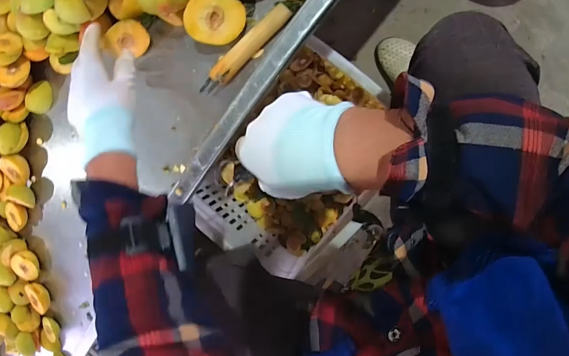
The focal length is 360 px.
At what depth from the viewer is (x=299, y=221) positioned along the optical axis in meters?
0.657

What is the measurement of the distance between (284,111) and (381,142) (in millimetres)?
90

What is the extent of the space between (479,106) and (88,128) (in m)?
0.357

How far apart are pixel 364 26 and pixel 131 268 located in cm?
66.1

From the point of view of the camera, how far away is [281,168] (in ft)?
0.930

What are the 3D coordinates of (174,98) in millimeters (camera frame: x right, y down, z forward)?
(-137, -103, 437)

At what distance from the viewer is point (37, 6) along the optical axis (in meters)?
0.339

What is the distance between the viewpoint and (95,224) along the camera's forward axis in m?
0.310

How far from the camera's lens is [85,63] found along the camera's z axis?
33.3cm

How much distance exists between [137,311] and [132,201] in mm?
105

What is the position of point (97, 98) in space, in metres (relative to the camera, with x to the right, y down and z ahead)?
(-0.187, -0.086, 0.327)

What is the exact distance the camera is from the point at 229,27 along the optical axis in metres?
0.368

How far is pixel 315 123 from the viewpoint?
264mm

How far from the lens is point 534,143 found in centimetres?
19.0

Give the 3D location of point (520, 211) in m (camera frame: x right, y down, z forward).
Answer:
(0.163, 0.017, 0.208)

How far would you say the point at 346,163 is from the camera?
0.247 m
